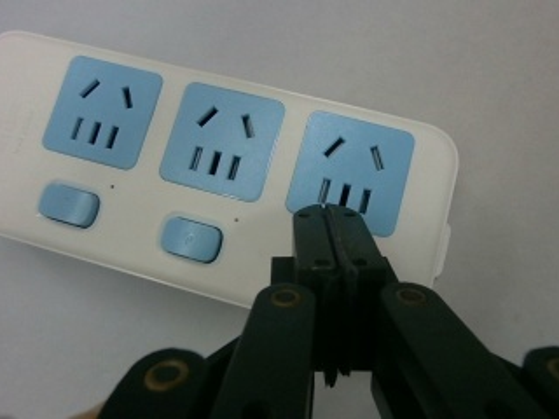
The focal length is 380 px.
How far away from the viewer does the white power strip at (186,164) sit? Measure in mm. 121 mm
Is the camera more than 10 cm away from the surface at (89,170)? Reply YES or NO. YES
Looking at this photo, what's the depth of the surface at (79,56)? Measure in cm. 13.0 cm
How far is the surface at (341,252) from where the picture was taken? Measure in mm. 80 mm
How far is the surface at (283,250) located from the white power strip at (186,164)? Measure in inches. 1.6 in
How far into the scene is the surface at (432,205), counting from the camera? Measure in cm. 11.5 cm
